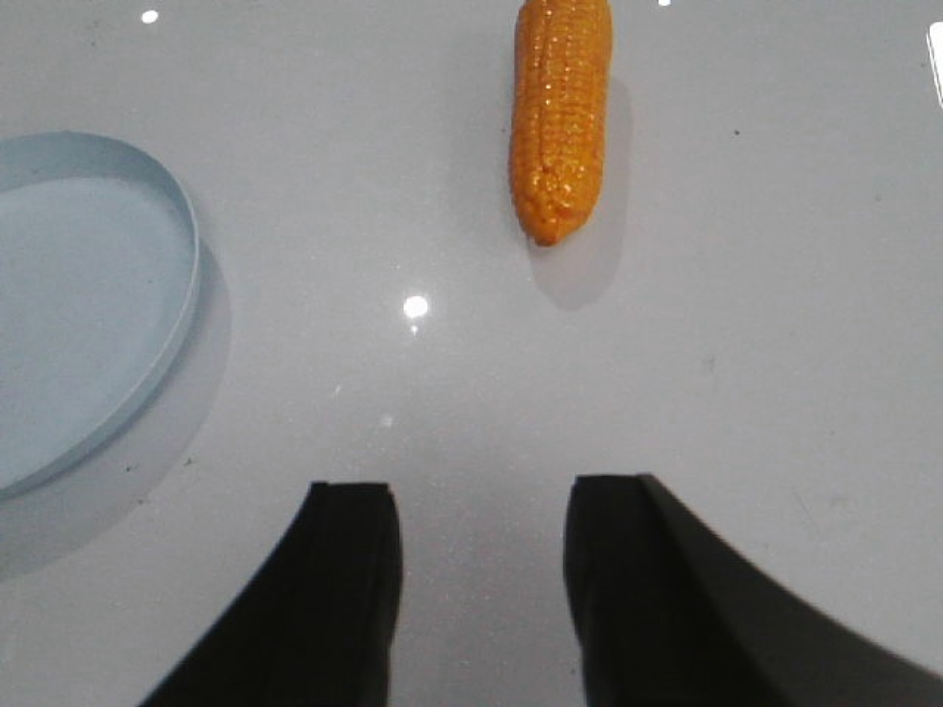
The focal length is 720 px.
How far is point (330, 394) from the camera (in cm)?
28.6
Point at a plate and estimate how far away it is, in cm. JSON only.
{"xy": [99, 239], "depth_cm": 33.7}
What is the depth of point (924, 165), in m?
0.310
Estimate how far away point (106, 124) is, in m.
0.376
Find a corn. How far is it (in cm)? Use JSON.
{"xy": [565, 36], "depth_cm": 31.1}
